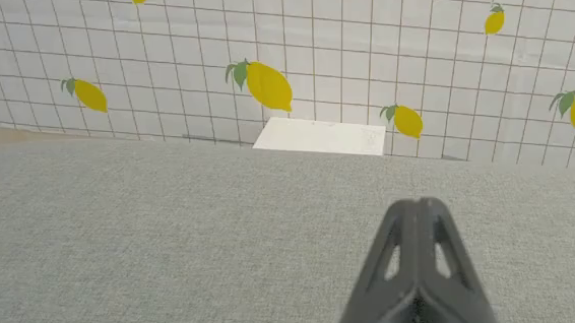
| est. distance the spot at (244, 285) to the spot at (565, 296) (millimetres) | 187 |
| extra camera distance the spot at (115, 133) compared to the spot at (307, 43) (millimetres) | 192 |
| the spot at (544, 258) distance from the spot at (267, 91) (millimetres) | 726 |
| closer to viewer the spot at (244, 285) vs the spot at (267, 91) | spot at (244, 285) |
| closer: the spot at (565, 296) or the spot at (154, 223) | spot at (565, 296) |
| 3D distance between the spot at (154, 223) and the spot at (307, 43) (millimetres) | 608 |
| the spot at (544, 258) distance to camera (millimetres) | 290 |
